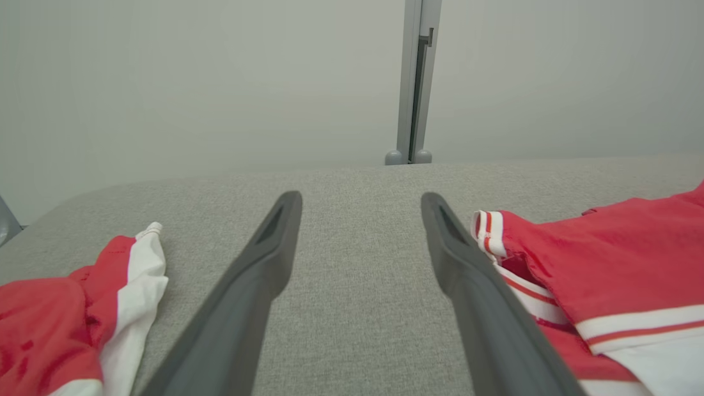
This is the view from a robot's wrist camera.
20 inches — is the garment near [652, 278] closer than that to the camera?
yes

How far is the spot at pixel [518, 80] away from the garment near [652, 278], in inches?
22.4 inches

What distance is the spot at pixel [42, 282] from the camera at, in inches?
9.3 inches

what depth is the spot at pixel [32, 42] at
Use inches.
22.5 inches

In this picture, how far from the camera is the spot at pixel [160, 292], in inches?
8.7 inches

